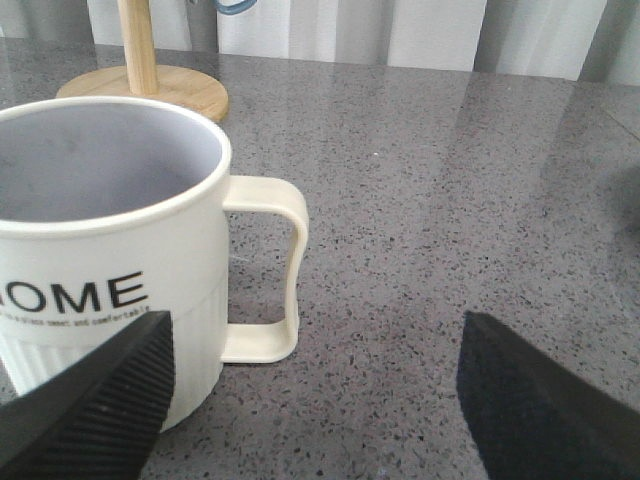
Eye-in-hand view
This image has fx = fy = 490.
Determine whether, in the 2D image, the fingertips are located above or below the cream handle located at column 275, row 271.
Below

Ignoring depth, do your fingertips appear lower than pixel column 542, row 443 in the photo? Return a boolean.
False

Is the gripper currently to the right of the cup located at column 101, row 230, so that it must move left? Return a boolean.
True

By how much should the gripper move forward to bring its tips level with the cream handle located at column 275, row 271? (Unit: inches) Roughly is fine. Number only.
5

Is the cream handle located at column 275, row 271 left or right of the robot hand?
left

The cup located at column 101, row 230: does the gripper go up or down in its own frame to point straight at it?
up

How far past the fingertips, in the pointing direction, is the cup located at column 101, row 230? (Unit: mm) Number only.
13

